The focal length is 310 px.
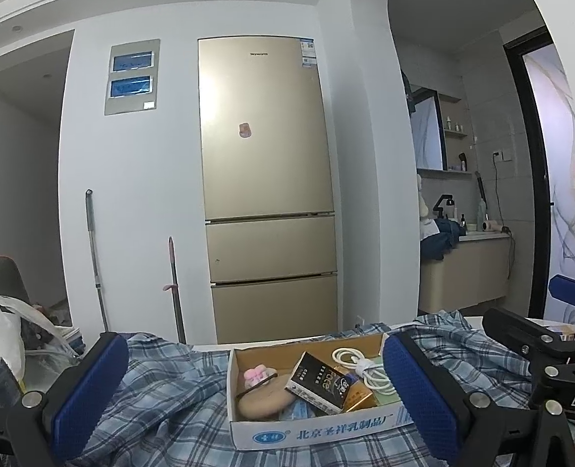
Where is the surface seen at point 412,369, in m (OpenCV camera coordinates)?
(0.044, 0.045, 0.090)

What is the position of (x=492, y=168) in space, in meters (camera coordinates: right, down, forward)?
(1.529, -0.490, 1.859)

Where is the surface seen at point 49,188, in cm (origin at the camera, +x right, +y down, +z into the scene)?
(-286.0, -58.7, 286.1)

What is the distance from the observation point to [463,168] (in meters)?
1.96

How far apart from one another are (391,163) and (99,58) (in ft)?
5.99

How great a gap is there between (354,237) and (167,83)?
1394 mm

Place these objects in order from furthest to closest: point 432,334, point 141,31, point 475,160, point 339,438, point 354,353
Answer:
point 475,160
point 141,31
point 432,334
point 354,353
point 339,438

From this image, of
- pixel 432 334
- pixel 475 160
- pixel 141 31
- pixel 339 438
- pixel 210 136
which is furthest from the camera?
pixel 475 160

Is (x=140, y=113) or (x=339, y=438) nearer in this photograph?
(x=339, y=438)

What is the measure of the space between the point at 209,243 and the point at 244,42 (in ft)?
2.90

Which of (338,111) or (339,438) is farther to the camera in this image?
(338,111)

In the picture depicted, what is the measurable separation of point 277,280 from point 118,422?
0.97 metres

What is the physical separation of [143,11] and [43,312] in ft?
8.79

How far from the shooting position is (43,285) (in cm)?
260.5

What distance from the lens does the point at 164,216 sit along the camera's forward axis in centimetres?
157.5

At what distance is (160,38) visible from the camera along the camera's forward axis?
1.51 meters

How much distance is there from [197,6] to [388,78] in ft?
4.28

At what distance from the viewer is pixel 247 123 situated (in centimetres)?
115.6

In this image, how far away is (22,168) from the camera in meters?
2.30

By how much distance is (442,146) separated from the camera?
1917mm

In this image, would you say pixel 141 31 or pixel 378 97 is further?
pixel 141 31

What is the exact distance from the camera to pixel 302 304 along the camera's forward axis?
1229 millimetres

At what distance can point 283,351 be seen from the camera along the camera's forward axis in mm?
425
